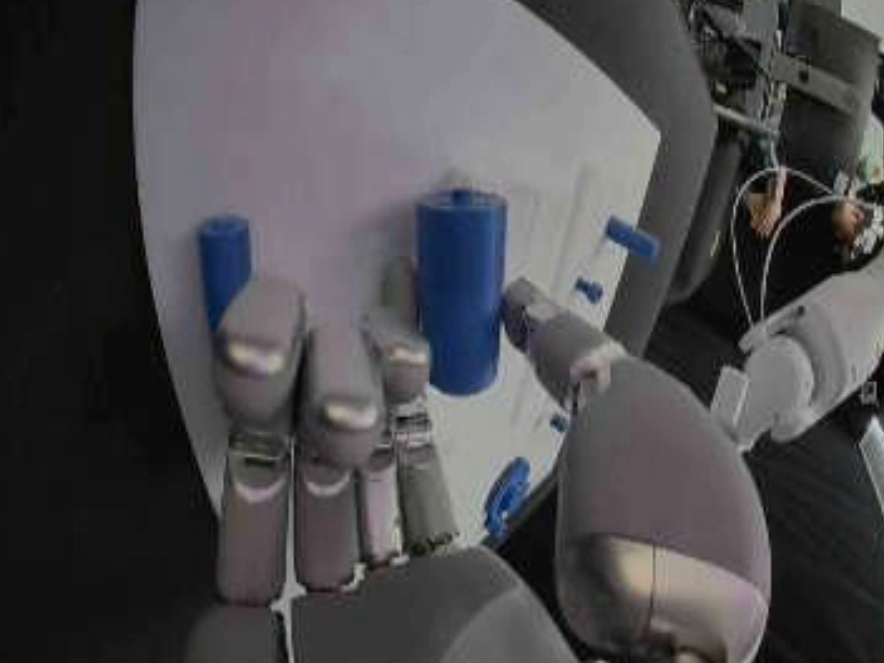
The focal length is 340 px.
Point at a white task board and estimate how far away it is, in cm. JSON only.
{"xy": [307, 69], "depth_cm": 8.2}
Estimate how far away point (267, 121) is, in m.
0.081
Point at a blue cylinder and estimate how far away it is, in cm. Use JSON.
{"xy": [458, 232], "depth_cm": 11.2}
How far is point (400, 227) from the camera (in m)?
0.131
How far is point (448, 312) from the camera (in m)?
0.125
